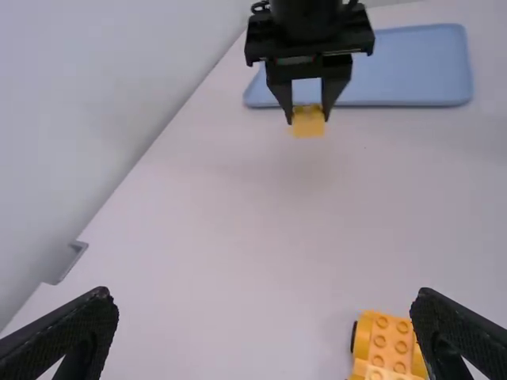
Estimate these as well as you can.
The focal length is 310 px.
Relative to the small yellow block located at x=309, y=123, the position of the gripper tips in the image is lower.
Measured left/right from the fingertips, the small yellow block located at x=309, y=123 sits 4.8 cm right.
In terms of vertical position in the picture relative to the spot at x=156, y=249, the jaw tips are further down.
